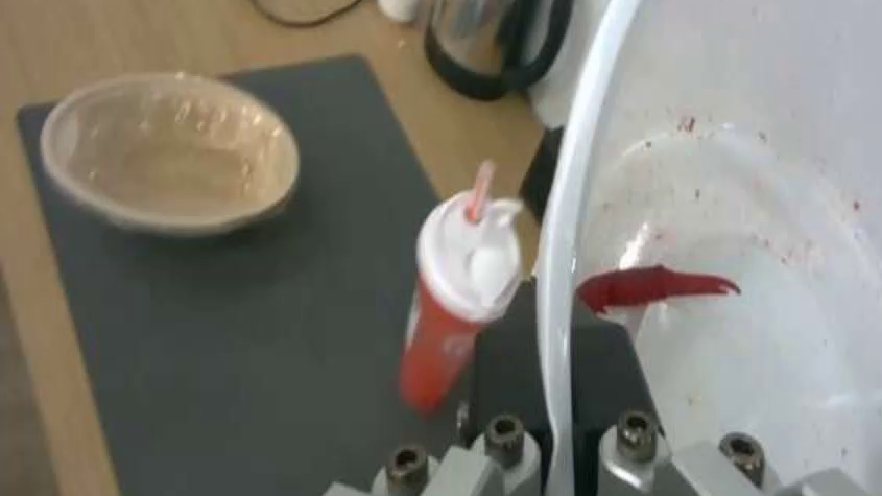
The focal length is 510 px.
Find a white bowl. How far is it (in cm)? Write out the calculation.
Position in the image: (162, 152)
Endpoints: (170, 74), (170, 234)
Span in pixels = 234 - 74 = 160 px
Actual span ≈ 15.3 cm
Distance = focal length × actual span / span in pixels = 510 × 15.3 / 160 = 48.8 cm
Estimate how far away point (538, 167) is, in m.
0.706
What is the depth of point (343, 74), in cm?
72.2
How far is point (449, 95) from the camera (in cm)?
79.6
